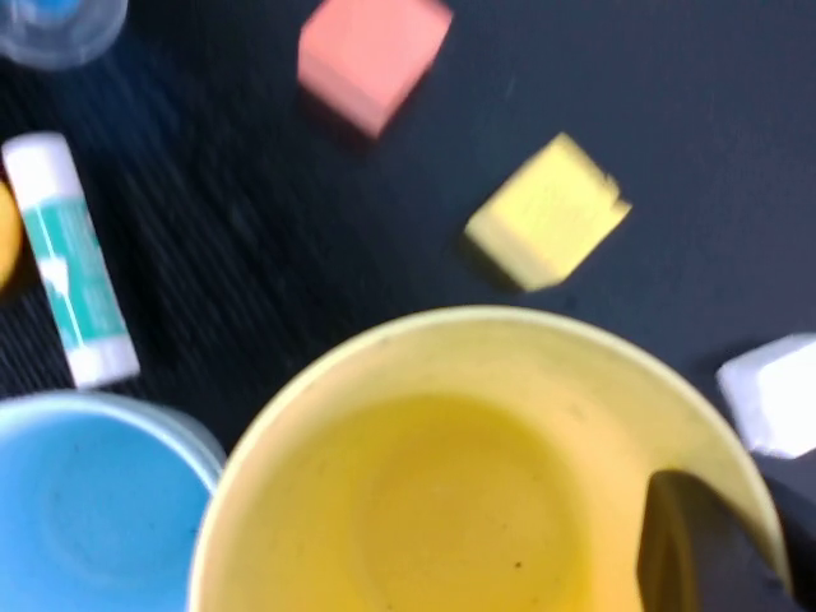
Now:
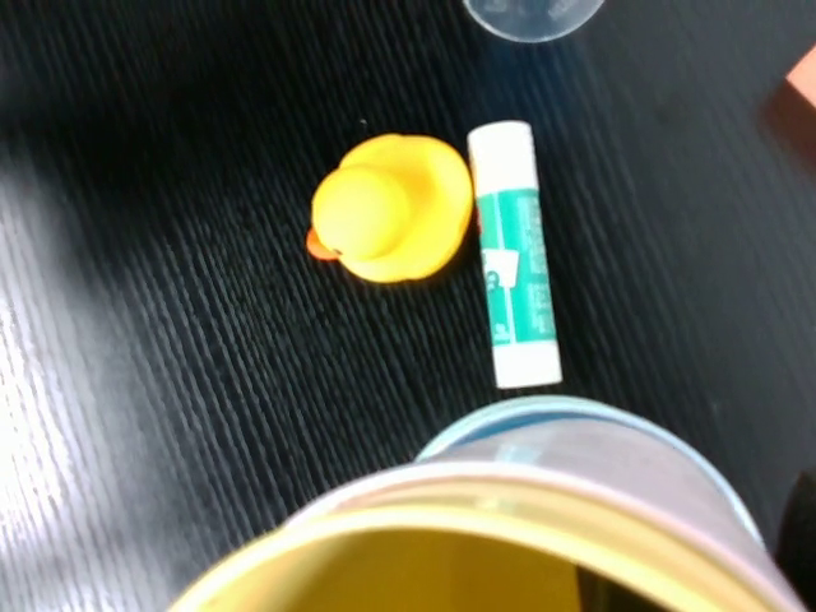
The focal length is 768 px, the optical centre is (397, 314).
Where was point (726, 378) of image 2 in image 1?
[293, 338]
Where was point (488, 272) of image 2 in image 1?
[45, 281]
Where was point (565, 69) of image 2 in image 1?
[98, 84]
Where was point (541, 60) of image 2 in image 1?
[73, 82]
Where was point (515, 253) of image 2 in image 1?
[64, 260]
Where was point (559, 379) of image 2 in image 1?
[137, 370]
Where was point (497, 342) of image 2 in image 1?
[68, 345]
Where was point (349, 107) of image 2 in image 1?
out of view
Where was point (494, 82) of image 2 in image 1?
[31, 102]
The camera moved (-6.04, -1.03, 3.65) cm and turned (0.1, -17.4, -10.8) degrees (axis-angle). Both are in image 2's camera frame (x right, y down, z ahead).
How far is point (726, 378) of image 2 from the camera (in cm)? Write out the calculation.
Same point in image 1: (293, 338)
Lens distortion: small
With the camera's turn undone = (293, 338) rotated by (-0.1, 17.4, 10.8) degrees = (524, 342)
Parallax in x = 524 - 726 = -202 px
Pixels from centre = 524 - 397 = 127 px
Depth = (focal length × move right - pixels from centre × move ahead) / parallax = (768 × (-6.04) - 127 × 3.65) / (-202) = (-4638.72 - 463.55) / (-202) = -5102.27 / (-202) = 25.3 cm
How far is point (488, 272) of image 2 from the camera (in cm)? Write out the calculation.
Same point in image 1: (45, 281)
Lens distortion: small
With the camera's turn undone = (45, 281) rotated by (-0.1, 17.4, 10.8) degrees = (309, 246)
Parallax in x = 309 - 488 = -179 px
Pixels from centre = 309 - 397 = -88 px
Depth = (focal length × move right - pixels from centre × move ahead) / parallax = (768 × (-6.04) - (-88) × 3.65) / (-179) = (-4638.72 - (-321.2)) / (-179) = -4317.52 / (-179) = 24.1 cm
